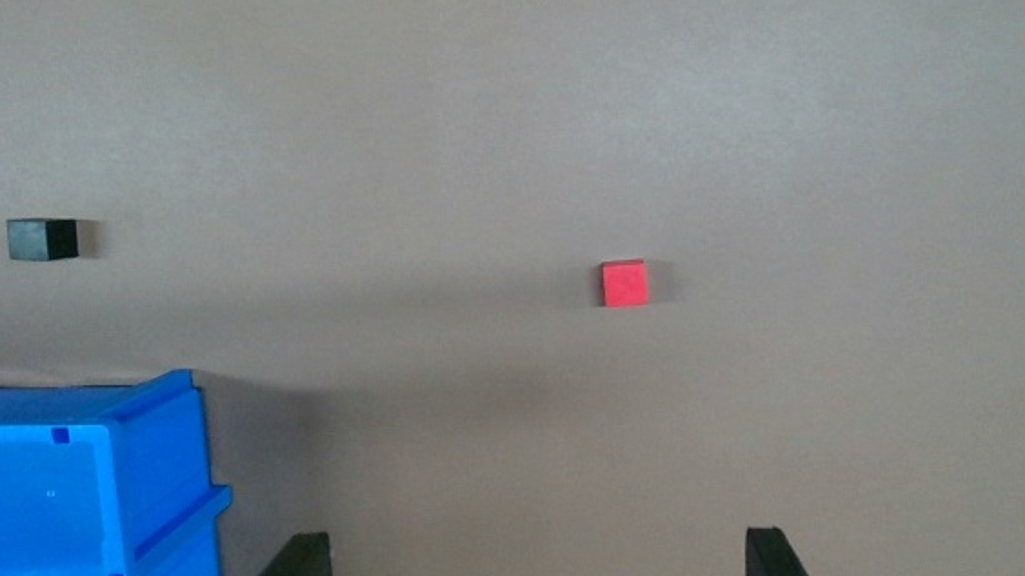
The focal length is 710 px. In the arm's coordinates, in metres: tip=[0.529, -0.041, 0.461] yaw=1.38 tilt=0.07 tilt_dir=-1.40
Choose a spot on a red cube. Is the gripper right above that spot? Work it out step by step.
Red cube: pixel (624, 278)
Where the gripper would land: (601, 284)
Gap right in the image ≈ 0.018 m
Gap up in the image ≈ 0.006 m
Image right, in the arm's axes = (cos(yaw), sin(yaw)) = (cos(1.38), sin(1.38)) = (0.190, 0.982)
Image up, in the arm's axes = (-sin(yaw), cos(yaw)) = (-0.982, 0.190)
Move = gap right × image right + gap up × image up = 0.018 × (0.190, 0.982) + 0.006 × (-0.982, 0.190) = (-0.002, 0.019) m
Goal = tip + move = (0.529, -0.041) + (-0.002, 0.019) = (0.527, -0.022) m
Distance to move = √((-0.002)² + 0.019²) = 0.019 m
Lined up (within 0.02 m)? 0.019 < 0.02, so yes
